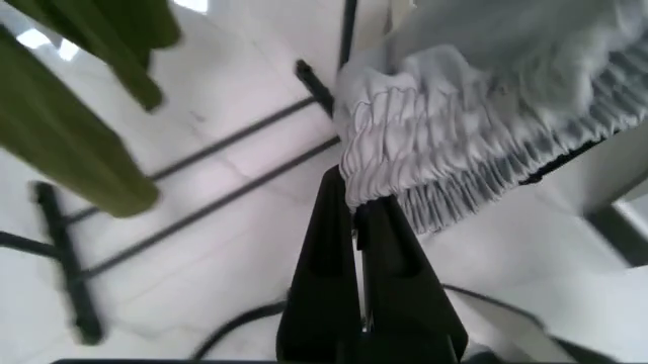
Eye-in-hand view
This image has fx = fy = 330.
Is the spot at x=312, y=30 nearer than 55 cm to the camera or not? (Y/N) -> N
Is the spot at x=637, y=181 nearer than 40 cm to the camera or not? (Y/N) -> N
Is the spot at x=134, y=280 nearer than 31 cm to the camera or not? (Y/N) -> N
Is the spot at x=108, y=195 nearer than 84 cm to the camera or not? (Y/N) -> Y
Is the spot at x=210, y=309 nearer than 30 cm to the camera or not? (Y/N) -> N
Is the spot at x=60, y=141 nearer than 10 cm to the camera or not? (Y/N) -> N
